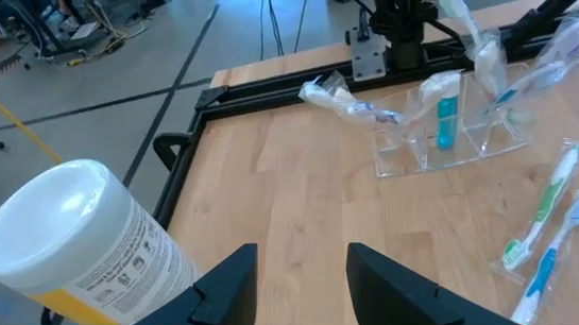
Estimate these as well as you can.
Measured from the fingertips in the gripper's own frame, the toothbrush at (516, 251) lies 22.4 centimetres to the right, 10.4 centimetres down and 18.8 centimetres forward.
